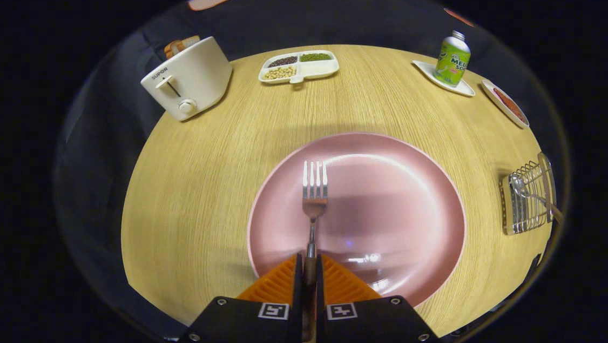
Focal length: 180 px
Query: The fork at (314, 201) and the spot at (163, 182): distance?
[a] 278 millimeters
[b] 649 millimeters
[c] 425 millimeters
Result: a
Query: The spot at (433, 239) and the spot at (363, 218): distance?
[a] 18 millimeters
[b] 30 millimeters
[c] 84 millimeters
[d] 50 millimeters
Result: c
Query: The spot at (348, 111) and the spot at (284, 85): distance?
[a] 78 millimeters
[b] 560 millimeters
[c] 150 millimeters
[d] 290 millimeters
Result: c
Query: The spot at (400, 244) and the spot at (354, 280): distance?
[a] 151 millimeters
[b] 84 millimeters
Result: b
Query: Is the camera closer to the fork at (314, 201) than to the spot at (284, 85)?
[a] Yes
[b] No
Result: a
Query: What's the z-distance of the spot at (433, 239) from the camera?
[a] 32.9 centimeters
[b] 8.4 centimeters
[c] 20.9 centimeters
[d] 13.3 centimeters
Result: d
